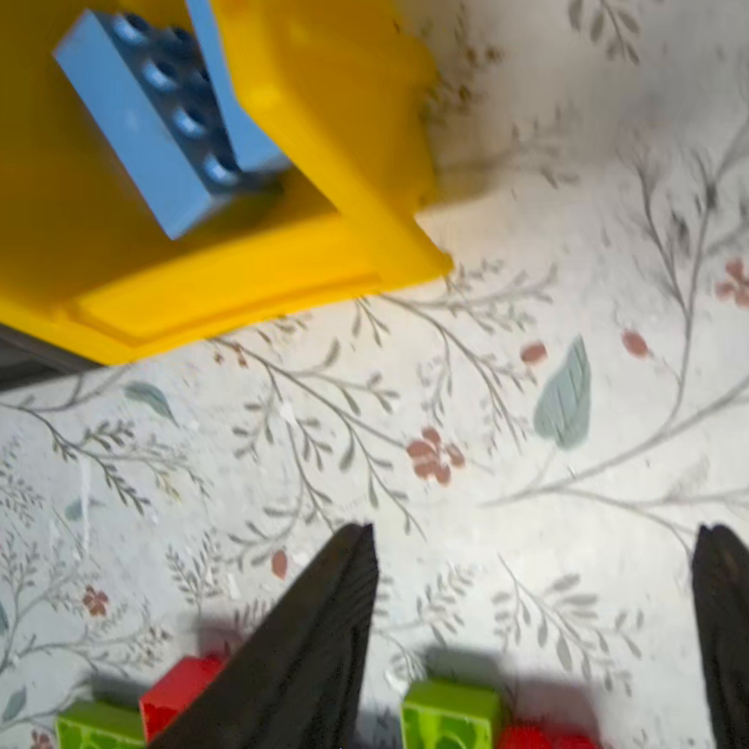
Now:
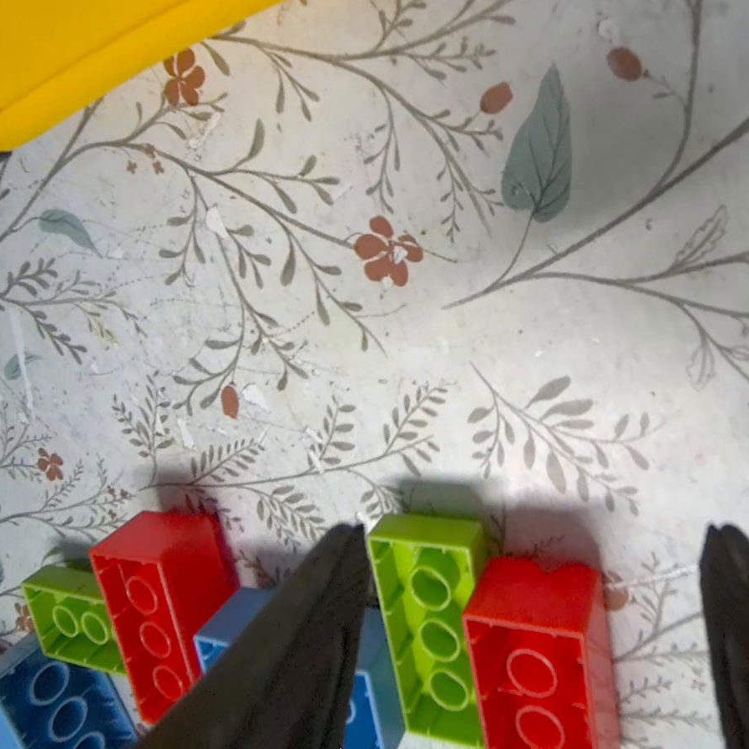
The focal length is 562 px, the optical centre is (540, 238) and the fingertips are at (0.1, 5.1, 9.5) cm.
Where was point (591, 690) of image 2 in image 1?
out of view
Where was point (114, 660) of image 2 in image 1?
out of view
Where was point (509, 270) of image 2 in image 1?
[535, 483]
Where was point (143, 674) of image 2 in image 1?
out of view
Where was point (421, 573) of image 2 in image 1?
[443, 738]
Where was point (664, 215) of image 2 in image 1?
[660, 458]
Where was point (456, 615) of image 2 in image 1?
out of view
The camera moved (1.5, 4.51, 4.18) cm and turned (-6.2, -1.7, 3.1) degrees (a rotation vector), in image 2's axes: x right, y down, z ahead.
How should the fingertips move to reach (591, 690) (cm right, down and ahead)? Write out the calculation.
Same point in image 1: out of view, so can't triangulate
Depth by eye ~ 13.5 cm
Right of the camera ~ 1.3 cm
Down from the camera ~ 10.1 cm
From the fingertips = (right, down, depth) - fingertips = (1.3, 10.1, 13.5) - (0.1, 5.1, 9.5) = (1.2, 5.0, 4.0) cm
Would the fingertips close on that exact spot? no
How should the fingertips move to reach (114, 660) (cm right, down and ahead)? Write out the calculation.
Same point in image 1: out of view, so can't triangulate
Depth by eye ~ 21.1 cm
Right of the camera ~ -16.0 cm
Down from the camera ~ 14.8 cm
From the fingertips = (right, down, depth) - fingertips = (-16.0, 14.8, 21.1) - (0.1, 5.1, 9.5) = (-16.1, 9.7, 11.6) cm
Would the fingertips close on that exact spot? no
